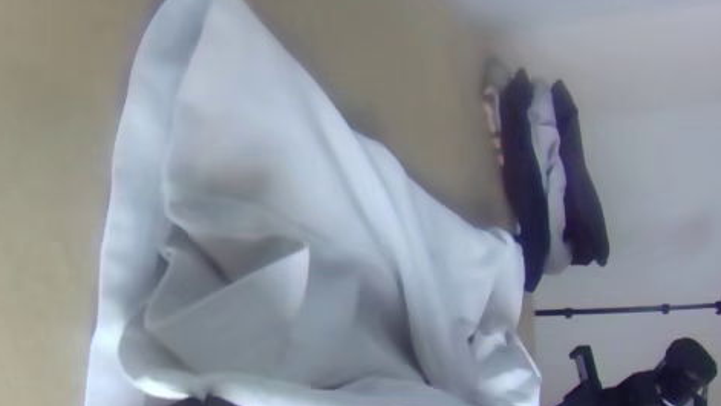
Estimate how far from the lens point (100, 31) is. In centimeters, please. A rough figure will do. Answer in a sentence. The camera is separated from point (100, 31) by 20 centimeters.
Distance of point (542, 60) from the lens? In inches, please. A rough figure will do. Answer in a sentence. Point (542, 60) is at a depth of 52 inches.
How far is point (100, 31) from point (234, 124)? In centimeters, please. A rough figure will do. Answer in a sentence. Measured point to point, point (100, 31) and point (234, 124) are 8 centimeters apart.
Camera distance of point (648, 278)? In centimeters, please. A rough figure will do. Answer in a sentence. Measured from the camera, point (648, 278) is 187 centimeters away.
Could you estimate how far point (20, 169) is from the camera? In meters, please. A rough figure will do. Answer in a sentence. The estimated depth of point (20, 169) from the camera is 0.16 meters.
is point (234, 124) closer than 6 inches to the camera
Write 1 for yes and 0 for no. 0
